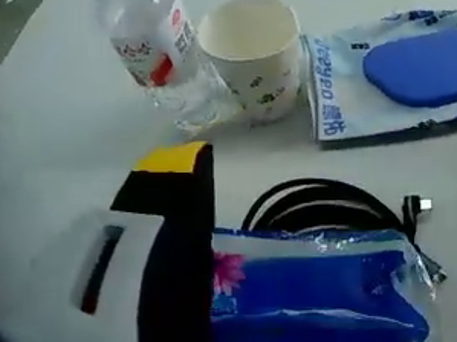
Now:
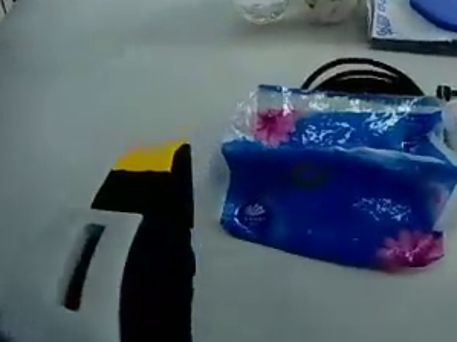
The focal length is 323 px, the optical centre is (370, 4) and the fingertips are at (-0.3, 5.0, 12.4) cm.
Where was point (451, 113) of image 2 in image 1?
[413, 251]
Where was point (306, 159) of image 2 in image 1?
[255, 325]
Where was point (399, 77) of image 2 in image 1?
[355, 194]
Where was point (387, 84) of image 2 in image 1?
[340, 210]
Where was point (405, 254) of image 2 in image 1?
out of view
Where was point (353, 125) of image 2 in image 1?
[303, 274]
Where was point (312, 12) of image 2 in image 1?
[247, 114]
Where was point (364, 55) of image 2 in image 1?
[310, 170]
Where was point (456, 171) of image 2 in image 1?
[422, 330]
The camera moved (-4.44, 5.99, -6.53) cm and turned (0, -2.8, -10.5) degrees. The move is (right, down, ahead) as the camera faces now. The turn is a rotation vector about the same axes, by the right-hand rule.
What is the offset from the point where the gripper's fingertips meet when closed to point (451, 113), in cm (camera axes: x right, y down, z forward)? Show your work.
Same point in image 1: (413, 251)
Lens distortion: too large to triangulate
Depth by eye ≈ 18.7 cm
Right of the camera ≈ 5.0 cm
Down from the camera ≈ 6.8 cm
From the fingertips = (right, down, depth) - fingertips = (5.0, 6.8, 18.7) - (-0.3, 5.0, 12.4) = (5.3, 1.8, 6.3) cm
Would closing now pinch that exact spot? no
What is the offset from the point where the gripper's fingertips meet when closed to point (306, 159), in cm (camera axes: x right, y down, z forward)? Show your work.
Same point in image 1: (255, 325)
Lens distortion: too large to triangulate
Depth by eye ≈ 16.0 cm
Right of the camera ≈ -3.5 cm
Down from the camera ≈ 8.5 cm
From the fingertips = (right, down, depth) - fingertips = (-3.5, 8.5, 16.0) - (-0.3, 5.0, 12.4) = (-3.2, 3.5, 3.6) cm
Would closing now pinch that exact spot? no
